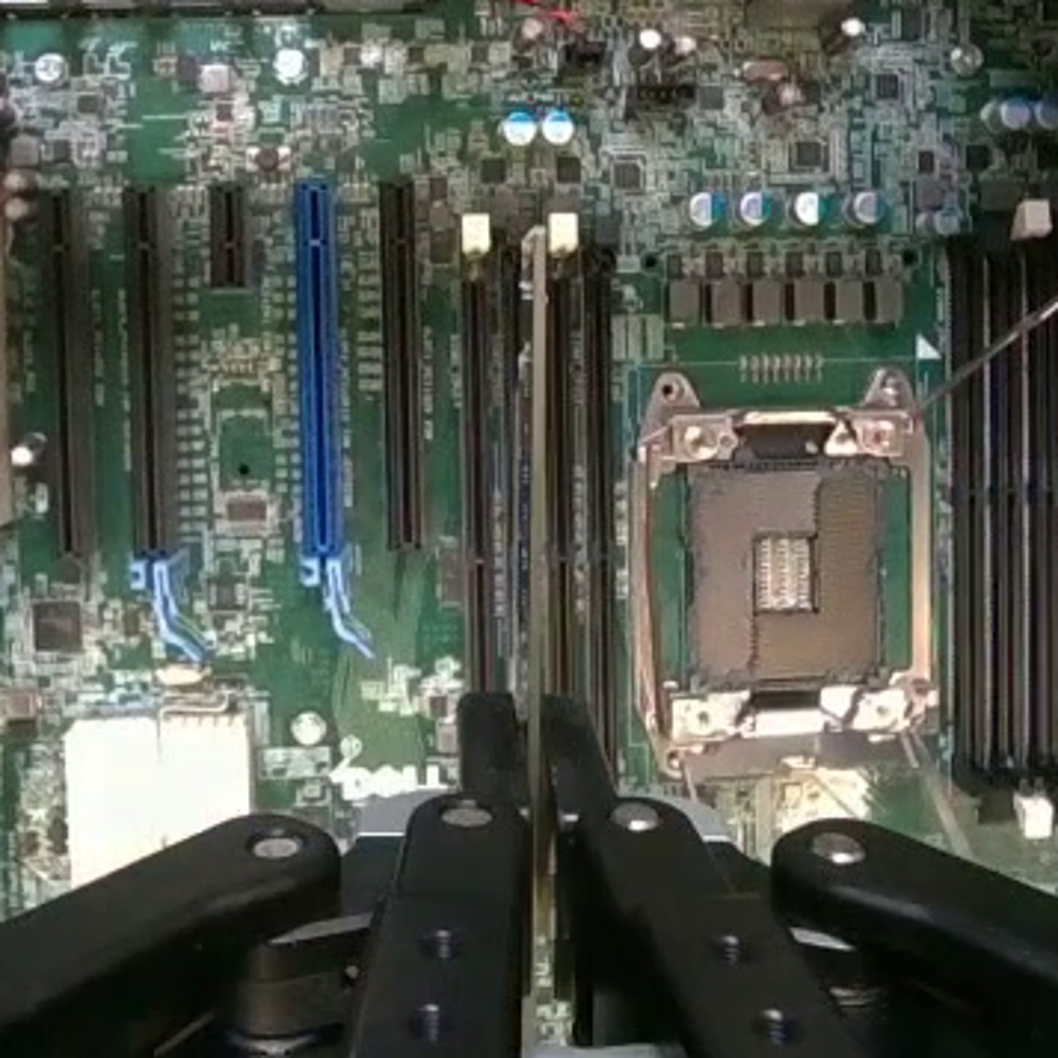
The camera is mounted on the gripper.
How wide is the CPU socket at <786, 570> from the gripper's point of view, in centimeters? 7.6 centimeters.
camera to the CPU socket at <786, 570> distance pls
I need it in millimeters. 293 millimeters.
